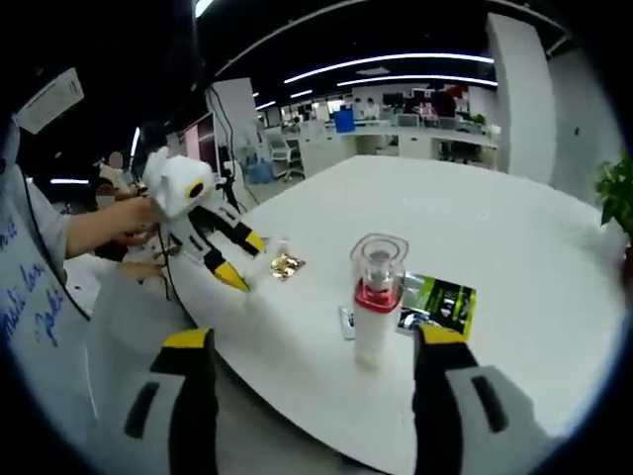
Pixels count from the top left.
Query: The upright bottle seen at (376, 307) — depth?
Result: It's 5.9 in away.
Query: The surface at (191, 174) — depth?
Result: It's 7.6 in away.
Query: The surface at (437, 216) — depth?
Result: It's 18.3 in away.
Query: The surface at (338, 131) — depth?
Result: It's 105.9 in away.
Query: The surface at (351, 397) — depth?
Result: It's 7.1 in away.
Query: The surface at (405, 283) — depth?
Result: It's 12.2 in away.
